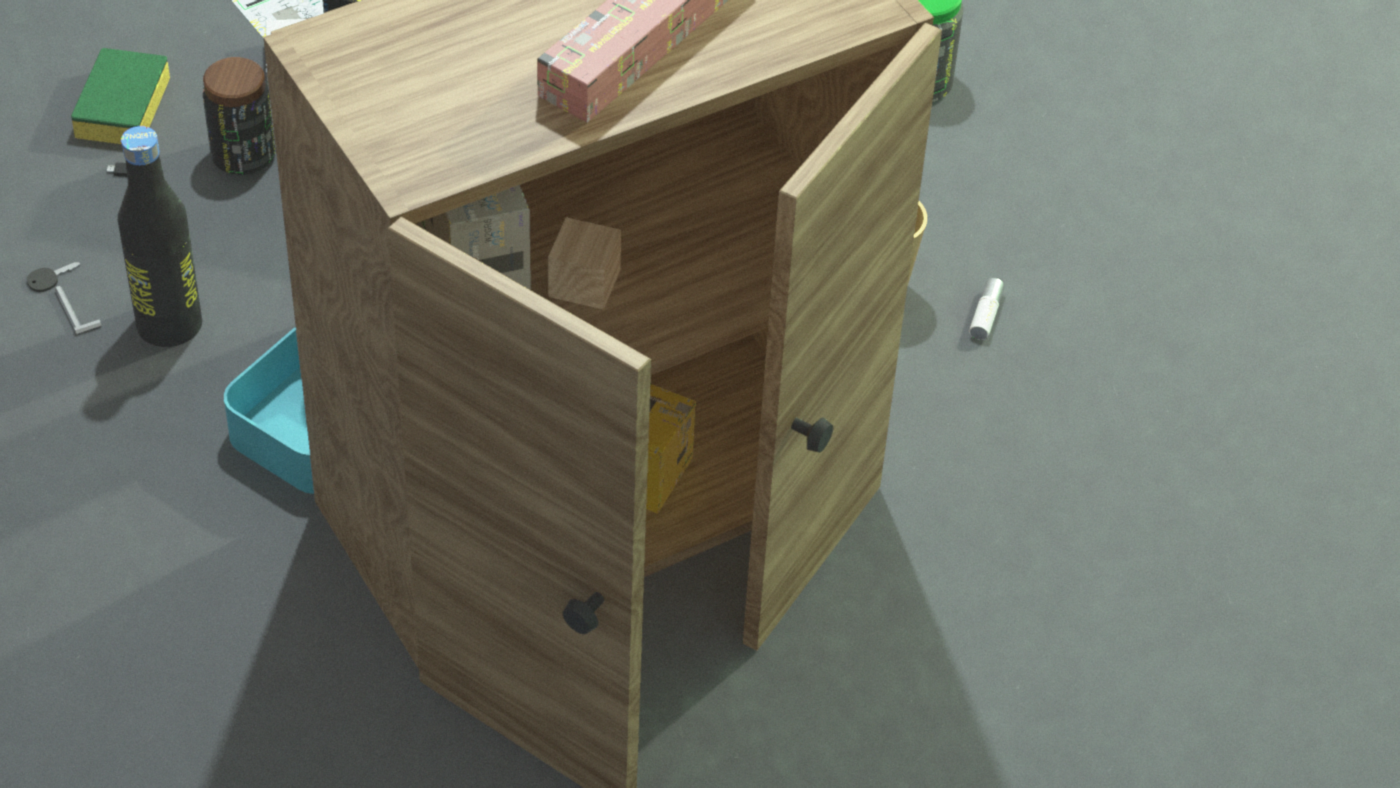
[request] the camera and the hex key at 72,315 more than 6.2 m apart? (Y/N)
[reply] N
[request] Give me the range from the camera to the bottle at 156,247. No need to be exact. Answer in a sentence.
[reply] Along the camera's viewing axis, the bottle at 156,247 is 2.4 m out.
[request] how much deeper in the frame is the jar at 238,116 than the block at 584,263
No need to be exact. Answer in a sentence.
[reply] From the viewpoint, the jar at 238,116 is farther than the block at 584,263 by approximately 0.4 m.
